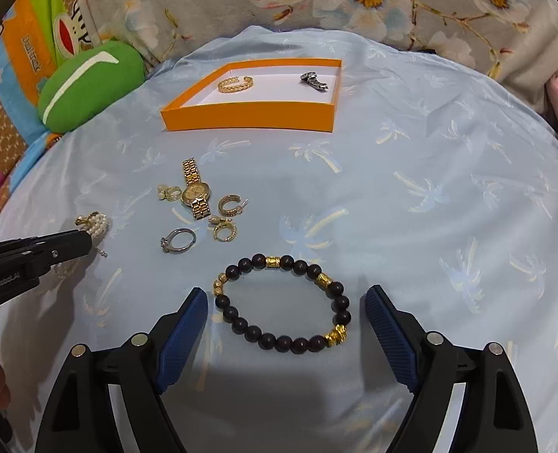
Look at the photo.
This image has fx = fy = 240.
Between pixel 127,308 and pixel 147,258, the greater distance from the camera belongs to pixel 147,258.
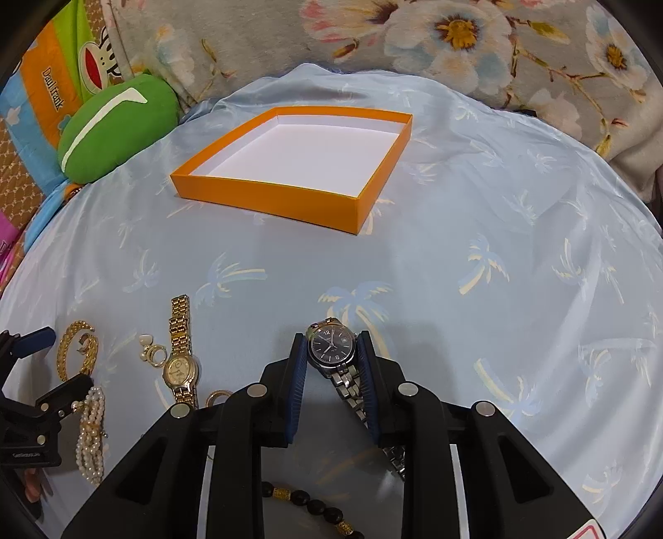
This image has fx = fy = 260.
Between pixel 249,460 and pixel 347,280, the greater distance from the camera belongs to pixel 347,280.
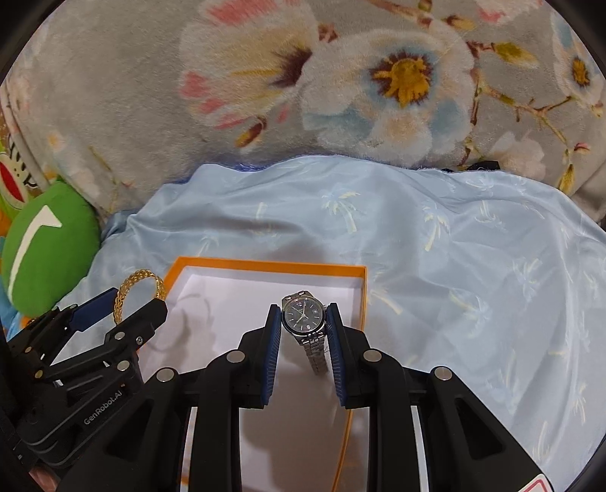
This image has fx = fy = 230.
Between pixel 178,282 and pixel 428,203, the greater distance from the camera belongs to pixel 178,282.
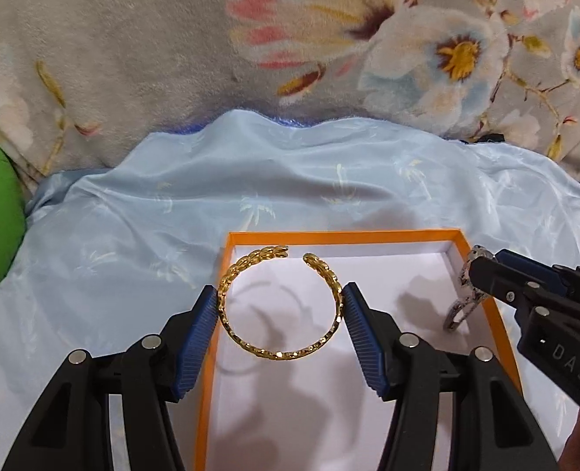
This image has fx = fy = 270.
Between pixel 285,448 and pixel 338,343, the greater distance from the camera belongs to pixel 338,343.
